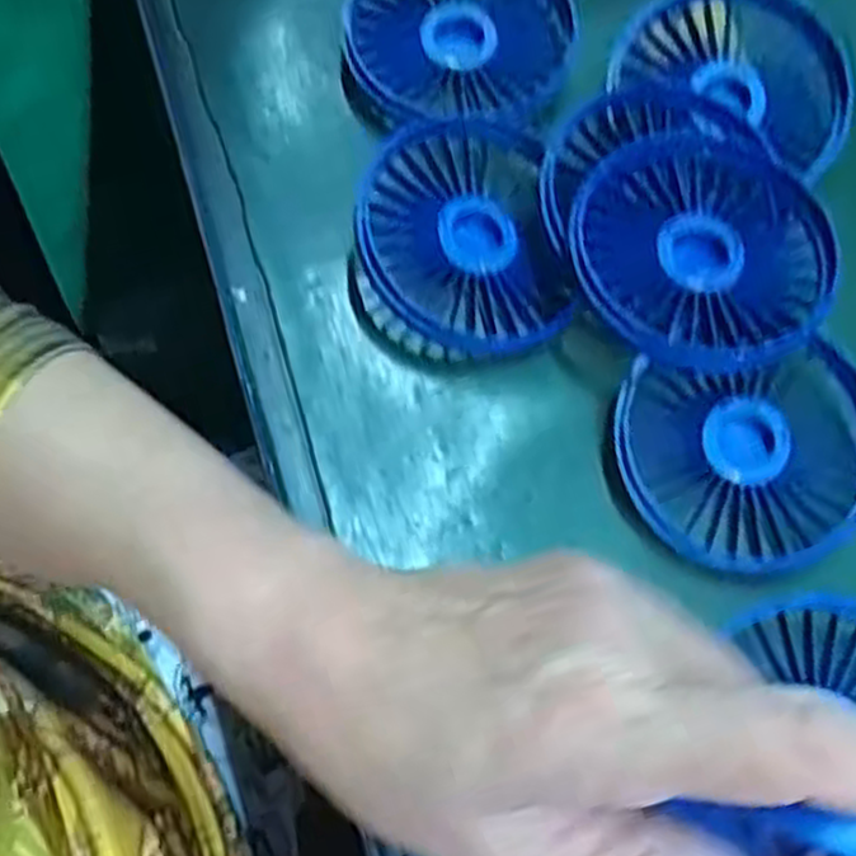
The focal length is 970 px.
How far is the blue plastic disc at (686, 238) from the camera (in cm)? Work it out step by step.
Edges: (569, 252), (837, 252)
Actual size: about 9.2 cm
Size in pixels = 837 - 569 = 268 px
Depth = focal length * actual size / size in pixels = 970 * 9.2 / 268 = 33.3 cm
